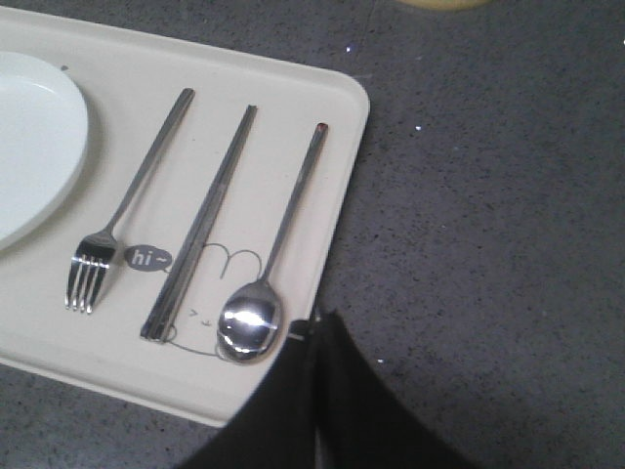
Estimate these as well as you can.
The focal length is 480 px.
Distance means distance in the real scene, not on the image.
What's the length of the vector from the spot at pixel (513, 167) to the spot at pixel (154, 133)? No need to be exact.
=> about 10 inches
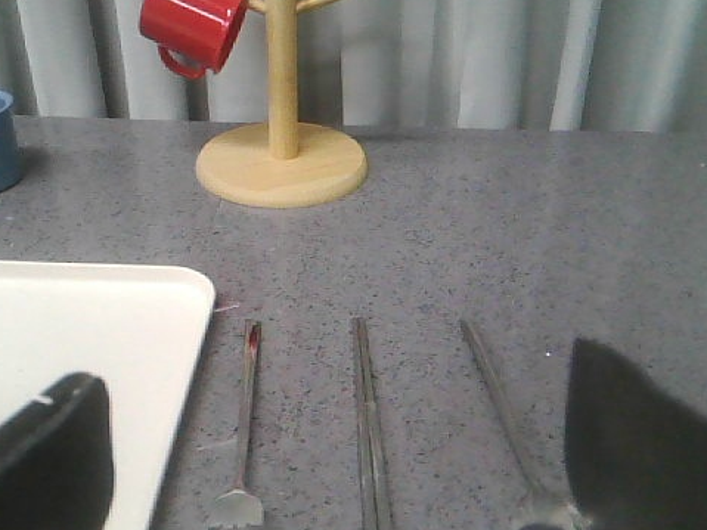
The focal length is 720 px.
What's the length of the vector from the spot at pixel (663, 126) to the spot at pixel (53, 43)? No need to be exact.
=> about 23 inches
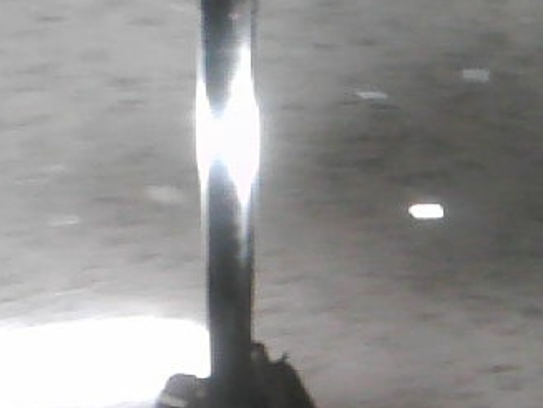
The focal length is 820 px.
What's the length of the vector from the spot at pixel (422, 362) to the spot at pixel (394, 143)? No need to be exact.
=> about 2 inches
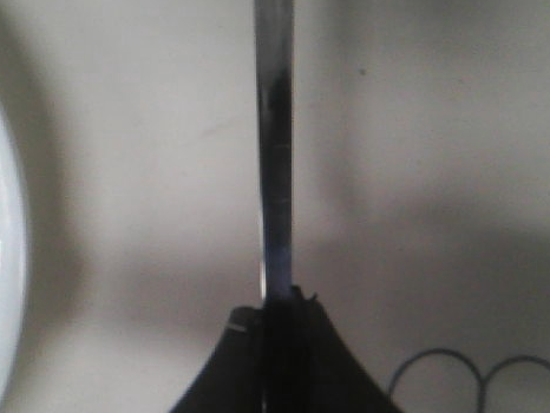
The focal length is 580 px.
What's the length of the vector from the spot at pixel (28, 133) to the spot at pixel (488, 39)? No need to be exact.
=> about 5 inches
